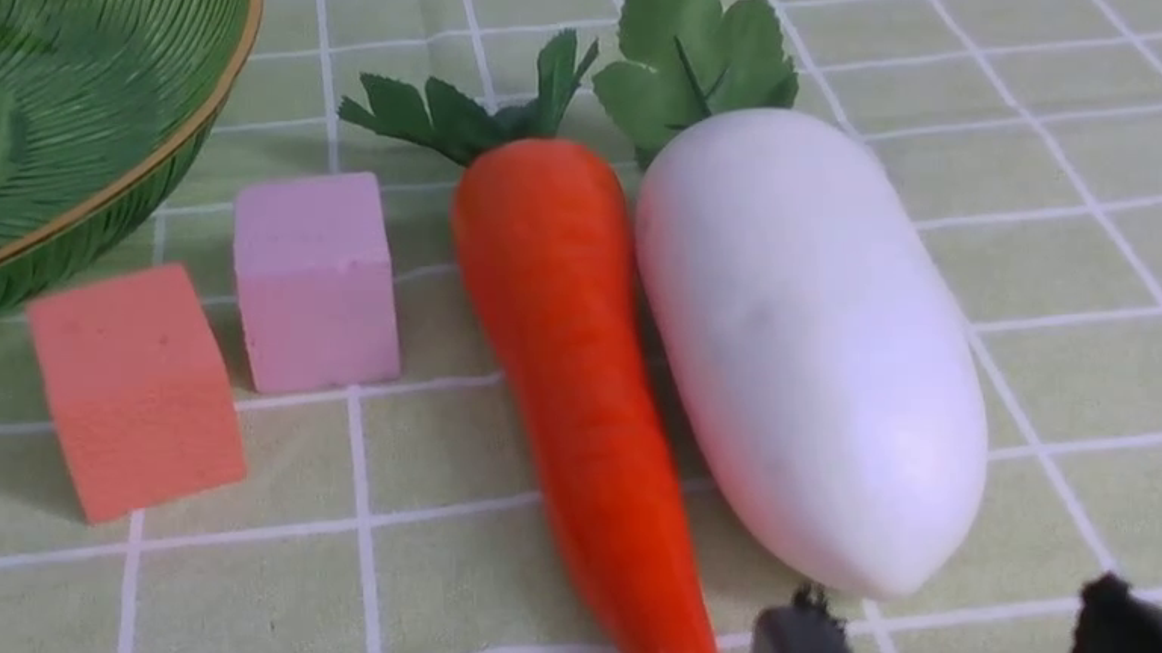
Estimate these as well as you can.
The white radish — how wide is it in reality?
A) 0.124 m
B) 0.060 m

B)

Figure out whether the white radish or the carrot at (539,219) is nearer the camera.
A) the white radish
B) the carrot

A)

